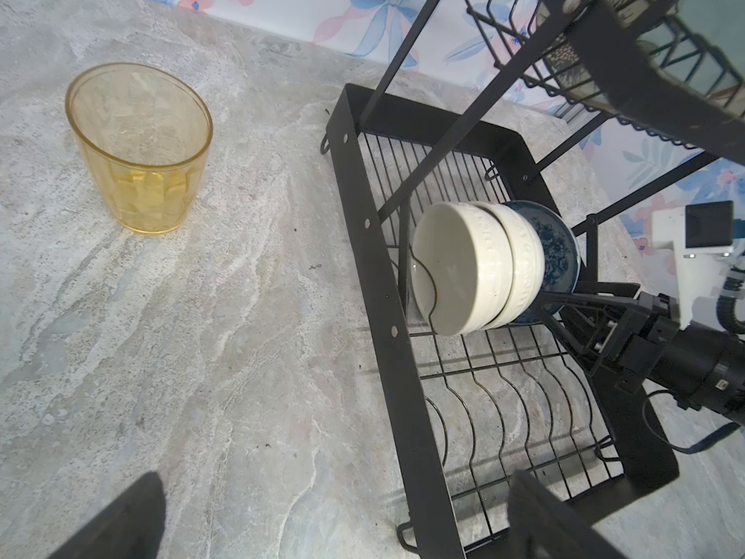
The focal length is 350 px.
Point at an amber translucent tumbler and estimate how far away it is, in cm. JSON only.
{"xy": [138, 179], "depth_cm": 21.8}
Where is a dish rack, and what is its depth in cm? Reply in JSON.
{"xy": [495, 405], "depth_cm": 36.2}
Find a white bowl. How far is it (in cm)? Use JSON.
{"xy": [461, 251], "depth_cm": 30.6}
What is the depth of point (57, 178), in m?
0.277
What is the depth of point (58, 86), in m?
0.309
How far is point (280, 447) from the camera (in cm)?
26.5
